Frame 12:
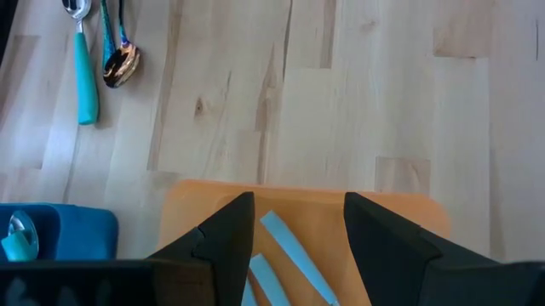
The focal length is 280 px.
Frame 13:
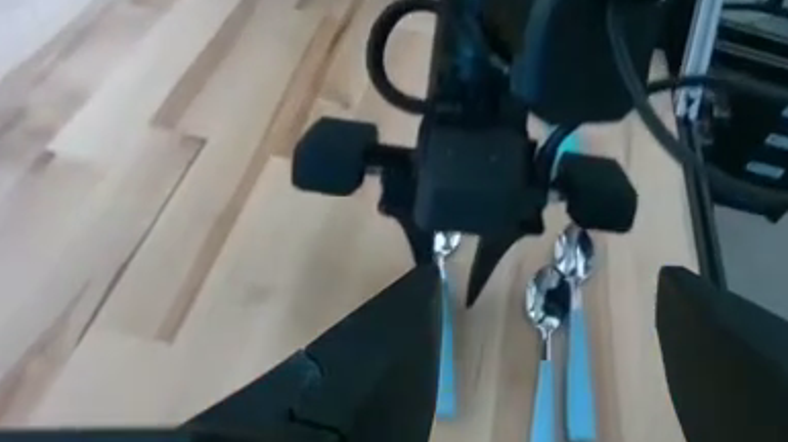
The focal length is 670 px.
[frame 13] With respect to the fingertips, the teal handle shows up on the right side of the frame.
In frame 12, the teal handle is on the left.
